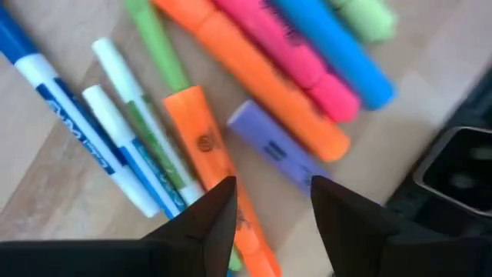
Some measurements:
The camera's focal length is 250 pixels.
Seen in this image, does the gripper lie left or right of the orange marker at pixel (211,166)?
Right
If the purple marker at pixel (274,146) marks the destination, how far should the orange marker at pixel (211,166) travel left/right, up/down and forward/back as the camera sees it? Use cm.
3 cm to the right, 1 cm up, 0 cm forward
